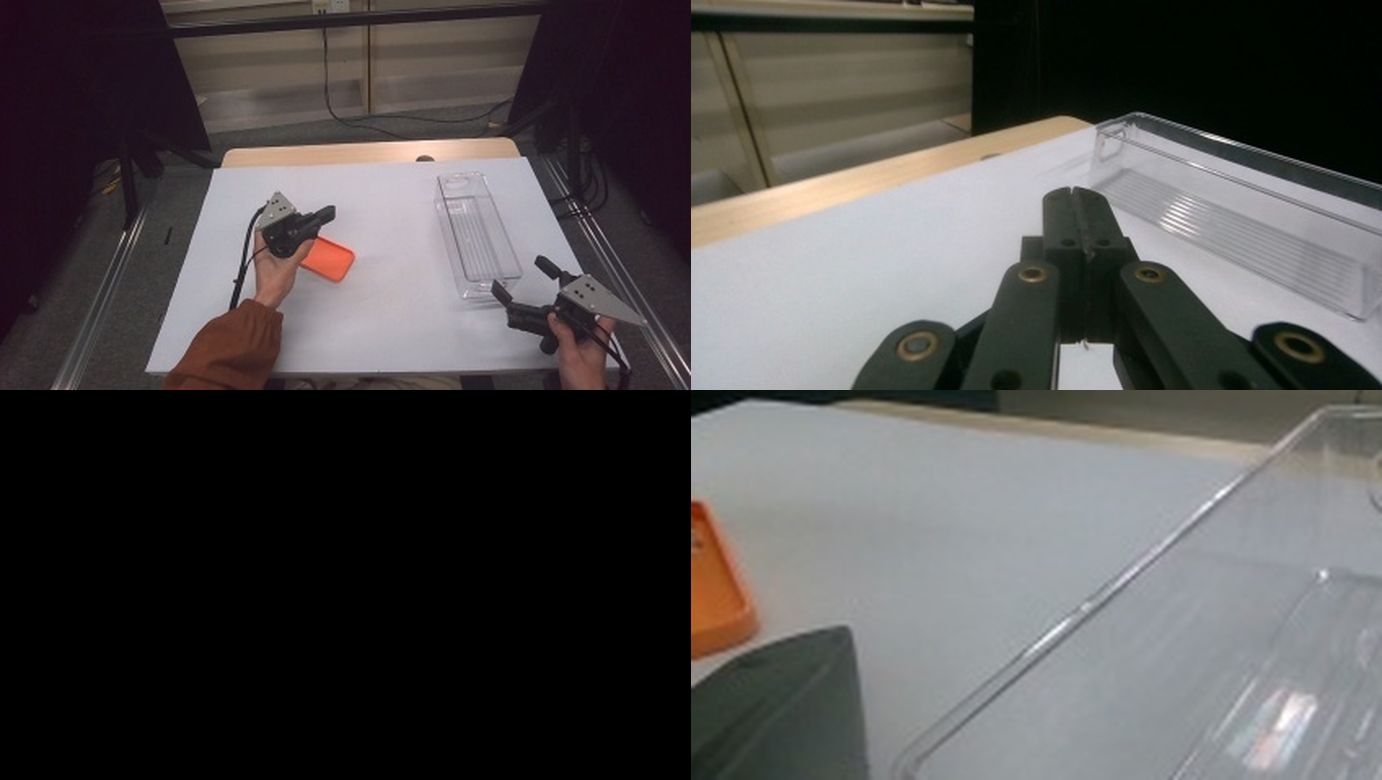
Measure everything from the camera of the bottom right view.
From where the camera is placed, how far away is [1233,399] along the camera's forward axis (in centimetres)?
161.5

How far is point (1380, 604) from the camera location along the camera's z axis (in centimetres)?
31.7

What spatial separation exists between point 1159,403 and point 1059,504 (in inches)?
51.94

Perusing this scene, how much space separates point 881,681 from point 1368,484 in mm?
204

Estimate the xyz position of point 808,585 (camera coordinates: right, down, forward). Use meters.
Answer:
(-0.099, 0.000, 0.403)

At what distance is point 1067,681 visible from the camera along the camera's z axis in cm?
18.6

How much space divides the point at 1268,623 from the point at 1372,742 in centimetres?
7.0

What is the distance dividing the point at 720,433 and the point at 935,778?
565 mm

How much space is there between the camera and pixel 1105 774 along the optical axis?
0.685 ft

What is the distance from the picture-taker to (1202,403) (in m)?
1.66

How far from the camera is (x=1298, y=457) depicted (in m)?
0.30

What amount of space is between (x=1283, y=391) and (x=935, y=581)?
1322 millimetres

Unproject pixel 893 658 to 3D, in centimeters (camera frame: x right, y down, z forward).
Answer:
(-5.2, 2.8, 33.1)

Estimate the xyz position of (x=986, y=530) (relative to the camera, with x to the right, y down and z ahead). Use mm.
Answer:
(-23, -27, 437)

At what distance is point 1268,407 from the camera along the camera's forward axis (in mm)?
1581

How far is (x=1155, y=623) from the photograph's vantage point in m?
0.22

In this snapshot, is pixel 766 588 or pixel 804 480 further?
pixel 804 480

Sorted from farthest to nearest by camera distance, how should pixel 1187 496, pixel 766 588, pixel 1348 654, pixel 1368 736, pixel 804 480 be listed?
pixel 804 480 → pixel 1187 496 → pixel 766 588 → pixel 1348 654 → pixel 1368 736

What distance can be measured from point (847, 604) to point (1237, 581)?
18.2cm

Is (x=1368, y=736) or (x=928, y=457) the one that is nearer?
(x=1368, y=736)

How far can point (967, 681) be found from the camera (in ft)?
1.02

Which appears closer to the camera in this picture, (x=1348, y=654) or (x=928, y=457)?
(x=1348, y=654)

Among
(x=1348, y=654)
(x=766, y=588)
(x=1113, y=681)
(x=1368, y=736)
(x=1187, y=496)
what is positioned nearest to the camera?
(x=1113, y=681)
